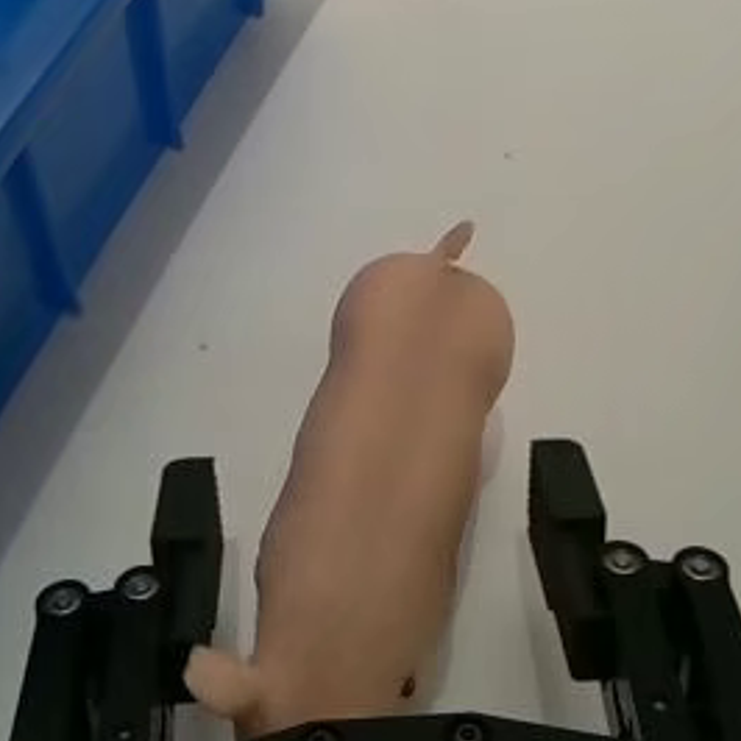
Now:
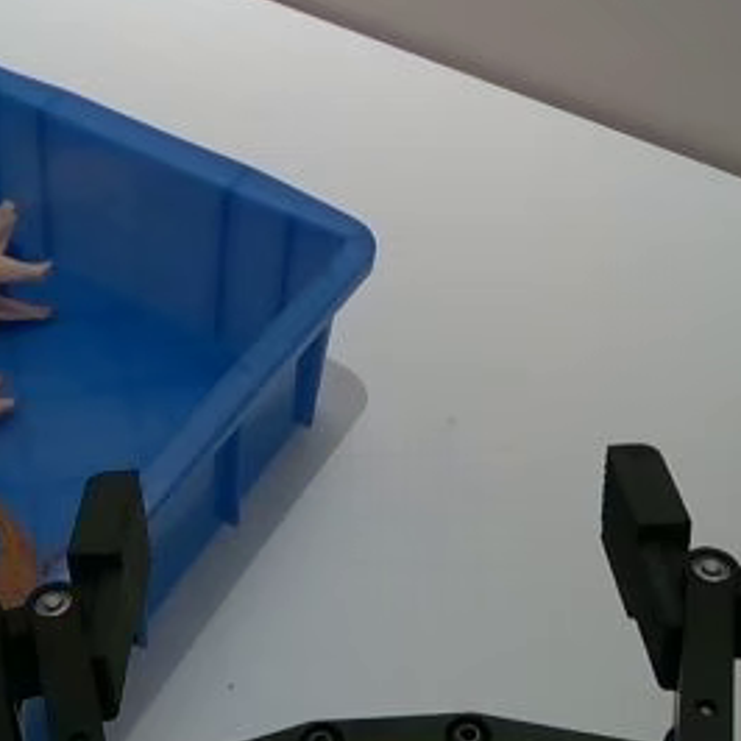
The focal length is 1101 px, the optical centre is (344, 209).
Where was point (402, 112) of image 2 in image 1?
out of view
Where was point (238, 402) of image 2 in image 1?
out of view
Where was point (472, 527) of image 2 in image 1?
[485, 102]
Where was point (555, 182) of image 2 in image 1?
out of view
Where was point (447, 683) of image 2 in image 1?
hidden
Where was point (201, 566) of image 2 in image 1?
[146, 194]
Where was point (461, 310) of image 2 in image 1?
out of view
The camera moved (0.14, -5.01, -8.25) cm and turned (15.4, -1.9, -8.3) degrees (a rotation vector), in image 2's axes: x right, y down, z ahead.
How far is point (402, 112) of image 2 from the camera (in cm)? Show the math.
Match in image 1: out of view, so can't triangulate
Depth ≈ 53.5 cm
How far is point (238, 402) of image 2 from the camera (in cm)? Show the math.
Match in image 1: out of view, so can't triangulate
Depth ≈ 28.5 cm
